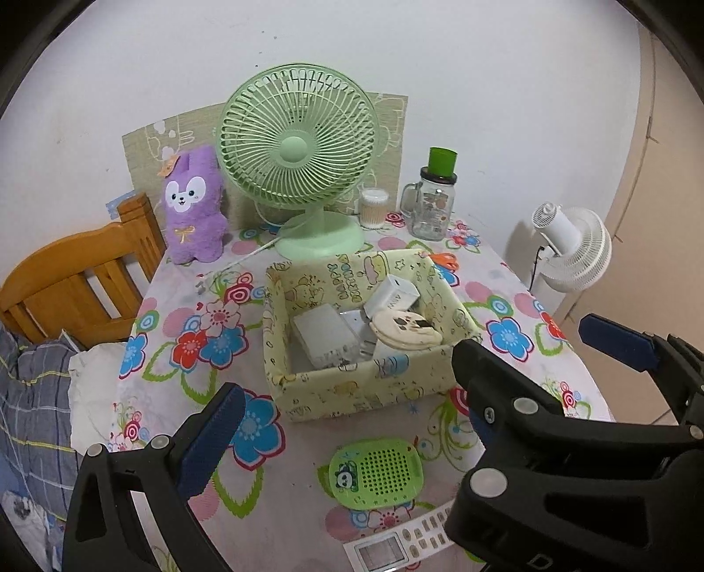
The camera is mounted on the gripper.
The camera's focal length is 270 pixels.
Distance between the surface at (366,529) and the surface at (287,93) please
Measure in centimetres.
46 cm
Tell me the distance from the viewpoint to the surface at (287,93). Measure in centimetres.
23 cm
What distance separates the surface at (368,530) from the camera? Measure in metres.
0.19 m
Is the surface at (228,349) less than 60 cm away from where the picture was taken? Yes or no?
yes
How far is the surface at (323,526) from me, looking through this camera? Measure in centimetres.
19 cm
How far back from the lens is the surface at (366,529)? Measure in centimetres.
19 cm
